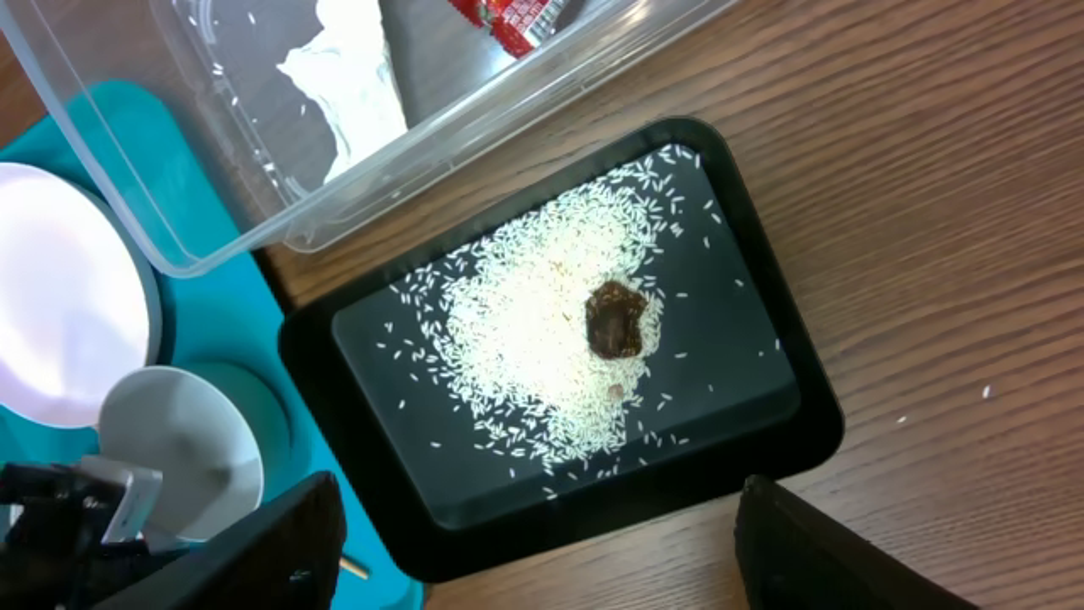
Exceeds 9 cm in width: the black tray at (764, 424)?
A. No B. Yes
B. Yes
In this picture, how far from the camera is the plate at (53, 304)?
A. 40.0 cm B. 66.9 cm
A. 40.0 cm
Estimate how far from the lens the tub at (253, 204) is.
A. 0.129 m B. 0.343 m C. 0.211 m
B. 0.343 m
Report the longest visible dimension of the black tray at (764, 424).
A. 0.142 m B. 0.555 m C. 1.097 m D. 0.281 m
D. 0.281 m
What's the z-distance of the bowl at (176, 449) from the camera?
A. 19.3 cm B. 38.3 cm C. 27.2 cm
B. 38.3 cm
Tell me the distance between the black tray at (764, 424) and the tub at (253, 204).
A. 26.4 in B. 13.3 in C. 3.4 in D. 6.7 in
B. 13.3 in
